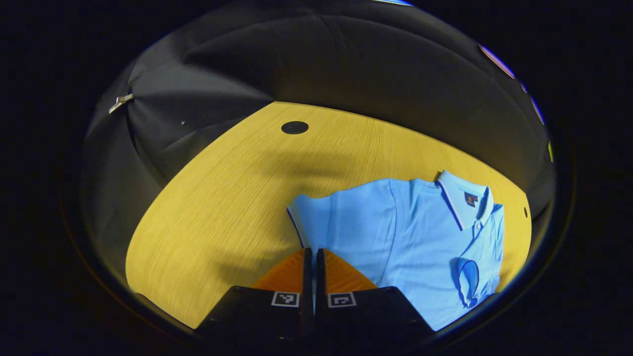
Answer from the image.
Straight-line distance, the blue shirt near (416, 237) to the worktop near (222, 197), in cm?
25.1 centimeters
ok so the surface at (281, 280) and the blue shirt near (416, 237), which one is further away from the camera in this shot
The blue shirt near (416, 237)
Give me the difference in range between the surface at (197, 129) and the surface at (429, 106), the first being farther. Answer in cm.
13.1 centimeters
